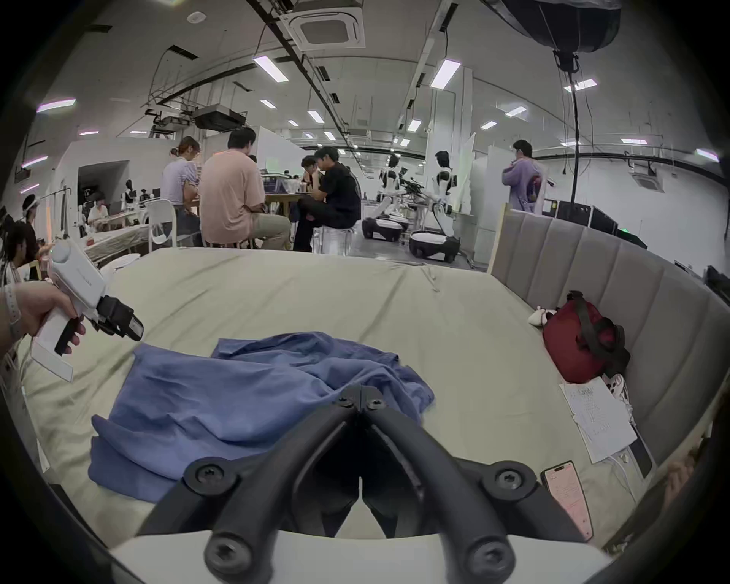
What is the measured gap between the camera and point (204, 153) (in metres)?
4.84

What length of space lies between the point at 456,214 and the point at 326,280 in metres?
3.13

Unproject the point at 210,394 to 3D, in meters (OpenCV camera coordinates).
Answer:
(-0.242, 0.160, 0.257)

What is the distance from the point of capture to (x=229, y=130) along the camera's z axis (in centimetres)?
469.7

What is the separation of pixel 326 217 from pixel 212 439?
1.88 metres

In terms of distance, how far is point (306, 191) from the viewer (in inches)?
71.36

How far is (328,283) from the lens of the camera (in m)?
0.69

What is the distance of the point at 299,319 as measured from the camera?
1.615 feet

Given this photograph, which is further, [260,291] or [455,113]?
[455,113]

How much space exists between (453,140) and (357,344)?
6.12 m

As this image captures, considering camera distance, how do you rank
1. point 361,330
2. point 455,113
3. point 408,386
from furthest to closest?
point 455,113 > point 361,330 > point 408,386

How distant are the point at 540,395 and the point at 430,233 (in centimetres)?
288.5

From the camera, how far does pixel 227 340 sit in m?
0.37

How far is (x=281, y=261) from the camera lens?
0.85 m

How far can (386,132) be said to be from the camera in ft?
20.86

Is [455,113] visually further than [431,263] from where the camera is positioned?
Yes

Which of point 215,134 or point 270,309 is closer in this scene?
point 270,309

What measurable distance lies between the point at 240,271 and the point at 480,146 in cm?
747.8

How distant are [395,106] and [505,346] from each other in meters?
8.20

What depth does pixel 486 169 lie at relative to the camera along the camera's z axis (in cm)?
233.2

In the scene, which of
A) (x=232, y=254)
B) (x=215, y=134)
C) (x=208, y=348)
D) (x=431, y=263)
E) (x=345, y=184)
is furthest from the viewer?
(x=215, y=134)

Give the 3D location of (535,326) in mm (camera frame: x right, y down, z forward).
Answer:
(547, 110, 549)

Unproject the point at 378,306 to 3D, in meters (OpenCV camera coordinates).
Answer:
(0.038, 0.039, 0.591)
